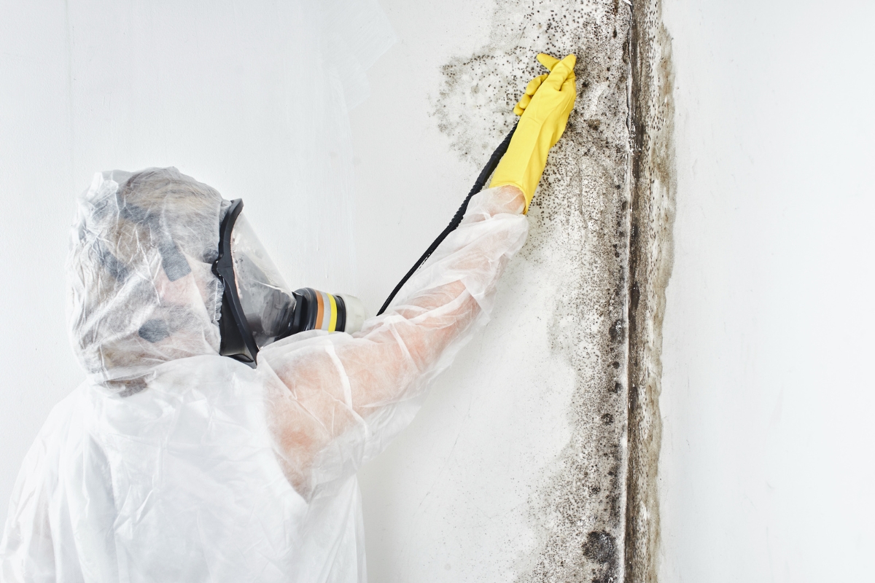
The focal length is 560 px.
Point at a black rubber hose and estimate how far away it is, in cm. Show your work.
Pixel: (456, 217)
Edges: (379, 315), (517, 121)
Size in pixels = √((517 − 379)² + (315 − 121)²) = 238 px
Real size ≈ 34.8 cm
Distance = focal length × real size ÷ size in pixels = 560 × 34.8 ÷ 238 = 81.9 cm
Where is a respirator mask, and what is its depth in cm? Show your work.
Pixel: (268, 296)
Edges: (218, 258), (356, 331)
Size in pixels = √((356 − 218)² + (331 − 258)²) = 156 px
Real size ≈ 17.9 cm
Distance = focal length × real size ÷ size in pixels = 560 × 17.9 ÷ 156 = 64.3 cm
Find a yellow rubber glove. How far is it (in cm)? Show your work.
Pixel: (538, 126)
Edges: (524, 211), (568, 56)
Size in pixels = √((568 − 524)² + (211 − 56)²) = 161 px
Real size ≈ 23.5 cm
Distance = focal length × real size ÷ size in pixels = 560 × 23.5 ÷ 161 = 81.7 cm
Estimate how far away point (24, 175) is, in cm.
75.4
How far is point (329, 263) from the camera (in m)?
0.954
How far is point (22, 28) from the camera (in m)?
0.743
